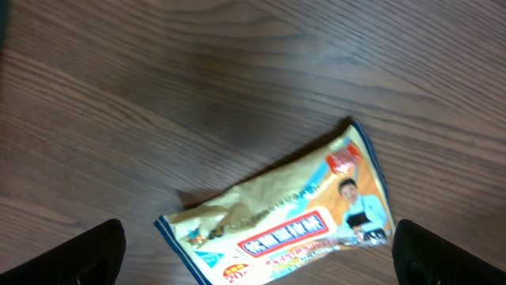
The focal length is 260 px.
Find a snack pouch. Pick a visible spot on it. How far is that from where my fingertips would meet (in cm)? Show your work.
Where the fingertips would meet: at (251, 234), depth: about 9.5 cm
Snack pouch: at (308, 210), depth: about 24.7 cm
Ahead = object depth - fingertip depth = 24.7 - 9.5 = 15.2 cm
Right of the fingertips: about 5.4 cm
Down from the fingertips: about 3.2 cm
Distance = sqrt(ahead^2 + right^2 + down^2) = sqrt(15.2^2 + 5.4^2 + 3.2^2) = 16.4 cm
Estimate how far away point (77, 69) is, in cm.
23.9
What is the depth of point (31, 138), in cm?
26.5
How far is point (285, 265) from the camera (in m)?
0.28
